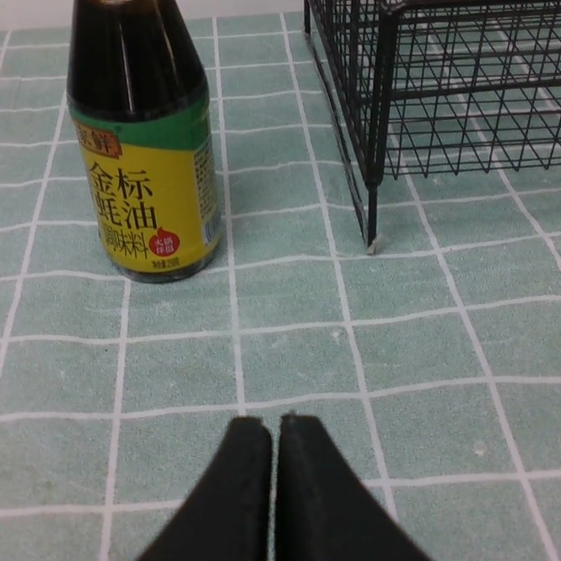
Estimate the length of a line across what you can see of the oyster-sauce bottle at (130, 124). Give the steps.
Physical size ≈ 5.2 cm
Opposite edges: (76, 131), (209, 116)
Apparent size = √((209 - 76)² + (131 - 116)²) = 134 px
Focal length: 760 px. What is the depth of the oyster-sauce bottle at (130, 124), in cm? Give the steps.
Distance = focal length · physical size / apparent size = 760 · 5.2 / 134 = 29.5 cm
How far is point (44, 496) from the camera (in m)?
0.260
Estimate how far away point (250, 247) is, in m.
0.361
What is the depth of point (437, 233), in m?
0.368
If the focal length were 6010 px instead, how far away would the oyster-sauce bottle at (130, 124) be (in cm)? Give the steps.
Distance = focal length · physical size / apparent size = 6010 · 5.2 / 134 = 233.2 cm
